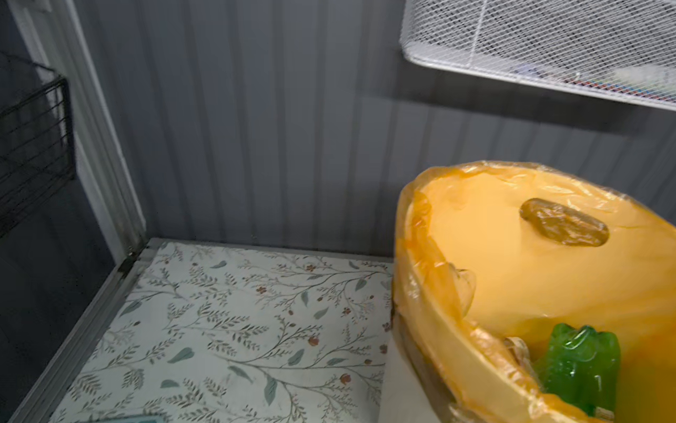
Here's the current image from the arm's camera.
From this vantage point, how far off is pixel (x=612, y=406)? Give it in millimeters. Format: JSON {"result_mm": 284}
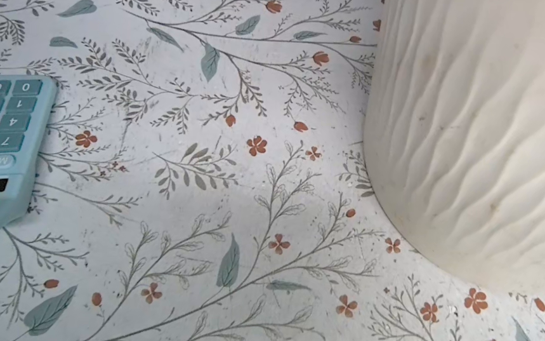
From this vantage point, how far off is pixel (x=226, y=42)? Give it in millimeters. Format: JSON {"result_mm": 399}
